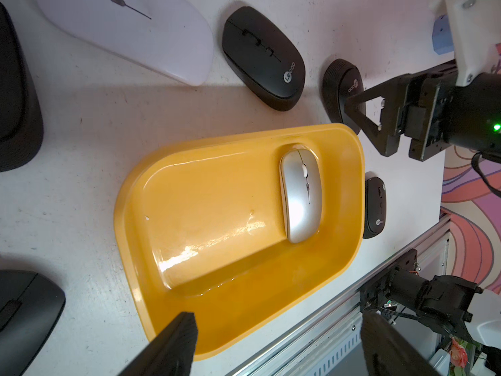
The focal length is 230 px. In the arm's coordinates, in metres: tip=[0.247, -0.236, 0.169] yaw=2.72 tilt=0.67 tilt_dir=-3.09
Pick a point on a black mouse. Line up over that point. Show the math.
Black mouse: at (263, 57)
Where the gripper would land: (185, 230)
Offset right in the picture ≈ 0.074 m
Offset up in the picture ≈ 0.150 m
Picture right, in the arm's axes = (cos(yaw), sin(yaw)) = (cos(2.72), sin(2.72)) = (-0.912, 0.409)
Picture up, in the arm's axes = (-sin(yaw), cos(yaw)) = (-0.409, -0.912)
Move = offset right × picture right + offset up × picture up = 0.074 × (-0.912, 0.409) + 0.150 × (-0.409, -0.912) = (-0.129, -0.107) m
Target = tip + move = (0.247, -0.236) + (-0.129, -0.107) = (0.118, -0.343) m
Distance to move = √((-0.129)² + (-0.107)²) = 0.168 m
Lined up before moving (within 0.02 m)? 0.168 ≥ 0.02, so no
